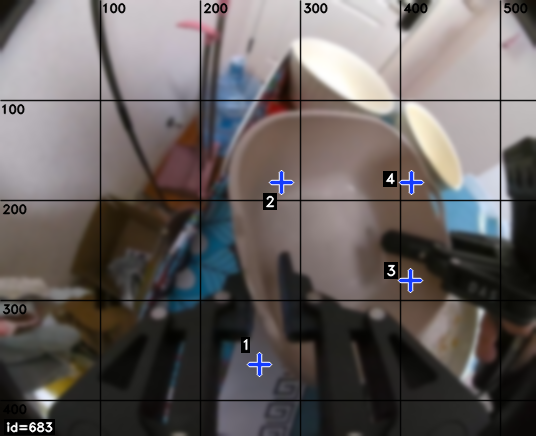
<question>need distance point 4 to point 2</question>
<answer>Looks like 10.6cm.</answer>
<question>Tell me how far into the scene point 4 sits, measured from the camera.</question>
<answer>About 13.6cm from the camera.</answer>
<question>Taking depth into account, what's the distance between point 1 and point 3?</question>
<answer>Close to 13.5cm.</answer>
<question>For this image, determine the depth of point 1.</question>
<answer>11.8cm or so.</answer>
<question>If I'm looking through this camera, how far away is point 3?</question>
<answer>Close to 13.3cm.</answer>
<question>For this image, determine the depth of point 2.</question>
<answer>Somewhere near 14.5cm.</answer>
